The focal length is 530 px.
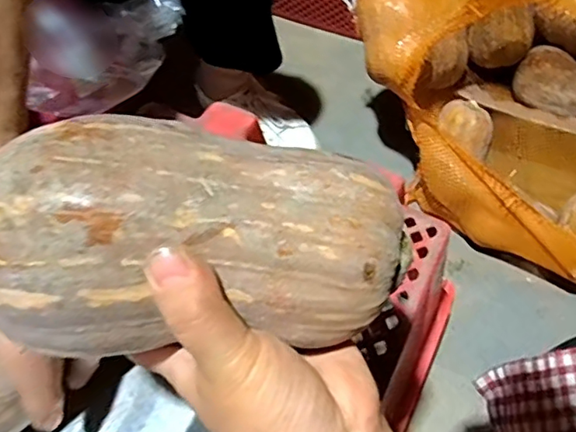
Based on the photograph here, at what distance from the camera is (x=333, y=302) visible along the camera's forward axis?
0.224m

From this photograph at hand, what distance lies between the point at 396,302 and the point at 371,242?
28.8 centimetres

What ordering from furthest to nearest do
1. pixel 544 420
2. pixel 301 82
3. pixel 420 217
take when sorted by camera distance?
pixel 301 82
pixel 420 217
pixel 544 420

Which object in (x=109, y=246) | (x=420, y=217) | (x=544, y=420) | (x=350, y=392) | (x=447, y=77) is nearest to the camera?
(x=109, y=246)

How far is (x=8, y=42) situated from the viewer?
34.9 centimetres

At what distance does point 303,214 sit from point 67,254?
8.1 centimetres

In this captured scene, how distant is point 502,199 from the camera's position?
0.721 m

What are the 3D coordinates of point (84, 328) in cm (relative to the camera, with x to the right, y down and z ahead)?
(-6.9, 3.8, 22.8)

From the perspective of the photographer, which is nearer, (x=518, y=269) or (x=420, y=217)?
(x=420, y=217)

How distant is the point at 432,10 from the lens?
26.53 inches

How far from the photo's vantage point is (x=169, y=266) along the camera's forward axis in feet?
0.690

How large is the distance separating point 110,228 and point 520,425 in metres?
0.270

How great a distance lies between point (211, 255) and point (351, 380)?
3.24 inches

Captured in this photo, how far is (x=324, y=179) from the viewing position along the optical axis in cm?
22.8

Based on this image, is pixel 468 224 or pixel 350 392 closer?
pixel 350 392

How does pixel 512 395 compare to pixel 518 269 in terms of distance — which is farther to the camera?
pixel 518 269

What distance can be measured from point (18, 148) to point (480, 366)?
0.713 meters

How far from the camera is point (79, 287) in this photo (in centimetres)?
21.8

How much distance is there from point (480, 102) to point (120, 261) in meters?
0.717

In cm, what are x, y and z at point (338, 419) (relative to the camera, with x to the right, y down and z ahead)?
(2.3, 7.9, 22.9)

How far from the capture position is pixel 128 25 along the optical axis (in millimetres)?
655

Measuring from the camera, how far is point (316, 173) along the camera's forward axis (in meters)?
0.229

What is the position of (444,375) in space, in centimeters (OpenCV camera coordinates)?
(22.6, 22.5, 77.0)
